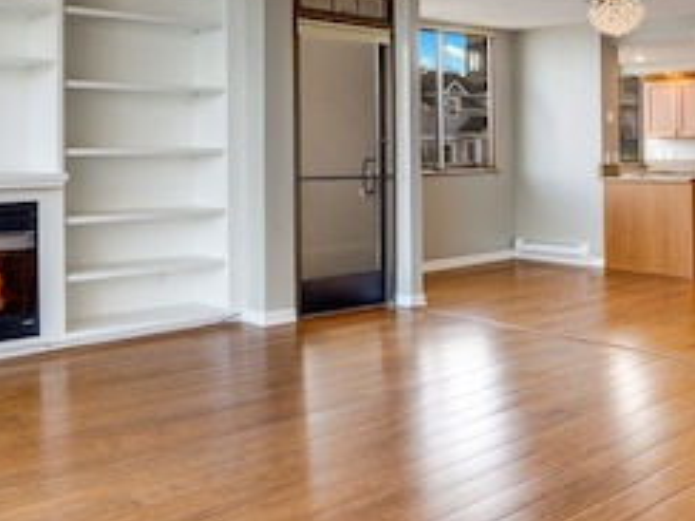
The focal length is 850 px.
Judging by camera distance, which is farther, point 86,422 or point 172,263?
point 172,263

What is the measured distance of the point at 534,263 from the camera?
31.0 feet

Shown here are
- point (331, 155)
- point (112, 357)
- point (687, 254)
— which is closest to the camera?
point (112, 357)

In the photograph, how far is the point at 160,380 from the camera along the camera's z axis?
4.87 metres

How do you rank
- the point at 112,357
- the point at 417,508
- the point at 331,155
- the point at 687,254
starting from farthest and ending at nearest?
the point at 687,254 > the point at 331,155 > the point at 112,357 > the point at 417,508

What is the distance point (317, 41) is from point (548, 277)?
11.5ft

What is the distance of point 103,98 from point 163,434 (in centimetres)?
290

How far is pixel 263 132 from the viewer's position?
609 cm

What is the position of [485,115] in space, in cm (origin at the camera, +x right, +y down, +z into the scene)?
(155, -166, 946)

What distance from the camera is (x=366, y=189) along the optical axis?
6923mm

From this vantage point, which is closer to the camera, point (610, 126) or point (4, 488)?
point (4, 488)

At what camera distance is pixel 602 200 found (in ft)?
29.9

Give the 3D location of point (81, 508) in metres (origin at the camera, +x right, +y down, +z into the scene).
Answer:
(-0.96, 0.87, 3.18)

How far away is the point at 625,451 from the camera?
3.69 metres

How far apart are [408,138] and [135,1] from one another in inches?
95.5

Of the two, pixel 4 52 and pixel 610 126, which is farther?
pixel 610 126

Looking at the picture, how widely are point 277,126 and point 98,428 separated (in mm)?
2833

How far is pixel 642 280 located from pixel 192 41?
15.9 ft

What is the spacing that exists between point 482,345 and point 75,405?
2.58 m

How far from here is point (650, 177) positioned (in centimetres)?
867

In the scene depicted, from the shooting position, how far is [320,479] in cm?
342

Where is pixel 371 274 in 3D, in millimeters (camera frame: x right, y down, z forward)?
(197, 86, 7060)

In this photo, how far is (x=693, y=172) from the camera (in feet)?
32.5
